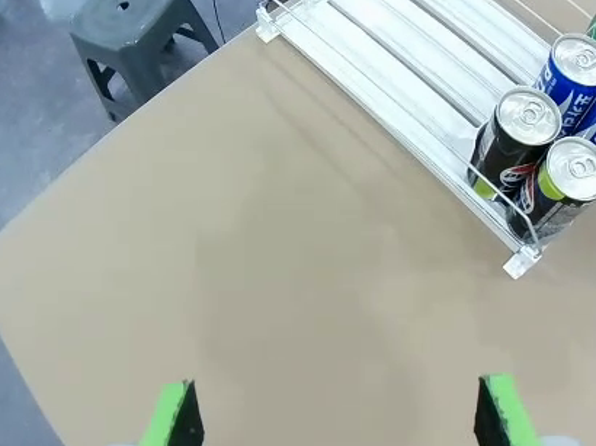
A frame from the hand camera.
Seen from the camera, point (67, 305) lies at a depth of 0.484 m.
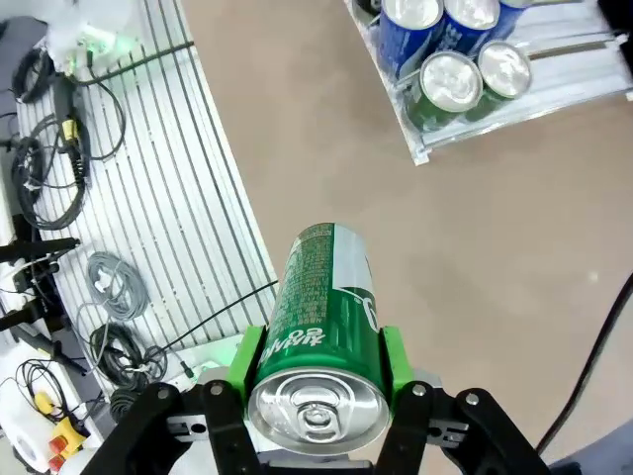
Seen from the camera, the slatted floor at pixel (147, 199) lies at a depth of 0.586 m.
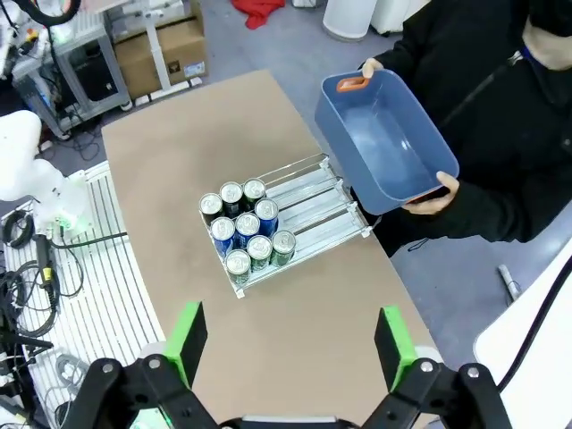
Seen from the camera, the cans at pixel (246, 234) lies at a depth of 0.661 m.
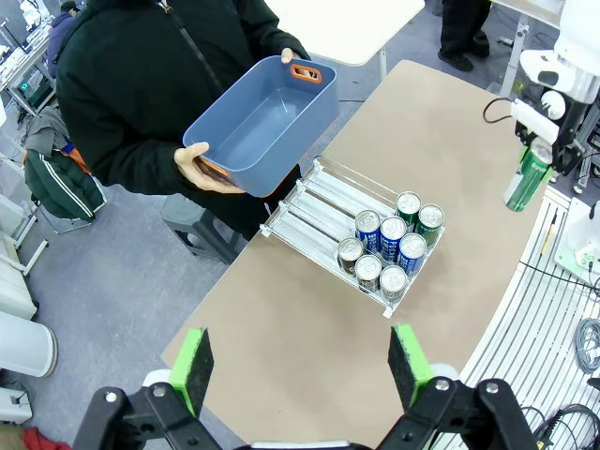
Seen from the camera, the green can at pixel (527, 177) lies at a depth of 0.483 m.
